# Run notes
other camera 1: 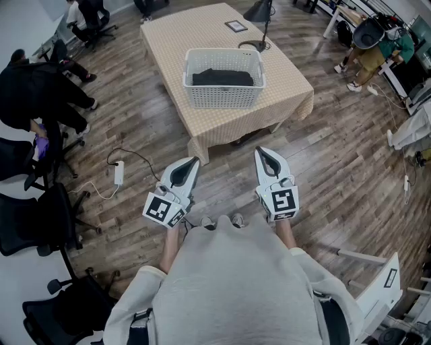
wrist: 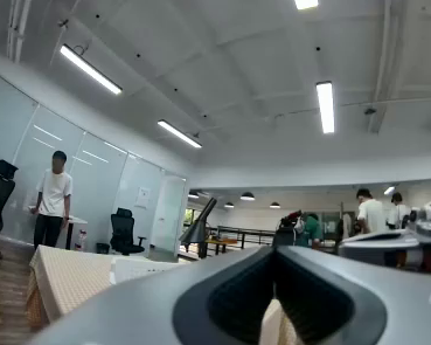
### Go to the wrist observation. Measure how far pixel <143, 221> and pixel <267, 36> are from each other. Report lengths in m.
4.72 m.

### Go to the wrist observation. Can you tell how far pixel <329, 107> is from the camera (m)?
2.00 m.

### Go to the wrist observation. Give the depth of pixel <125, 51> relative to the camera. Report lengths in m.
2.90 m.

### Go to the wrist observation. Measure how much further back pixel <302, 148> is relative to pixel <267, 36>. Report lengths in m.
1.83 m.

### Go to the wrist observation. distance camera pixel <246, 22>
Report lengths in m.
2.05 m.

